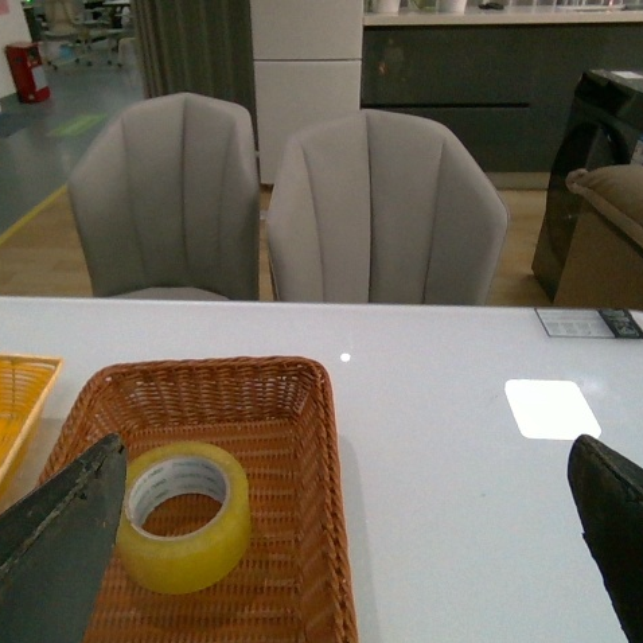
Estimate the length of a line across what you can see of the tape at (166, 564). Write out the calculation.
True size ≈ 12.1 cm
Edges: (183, 443), (183, 592)
Apparent size = 592 - 443 = 149 px
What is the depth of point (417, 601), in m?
0.42
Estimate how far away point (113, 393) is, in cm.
55.8
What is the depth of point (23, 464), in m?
0.53
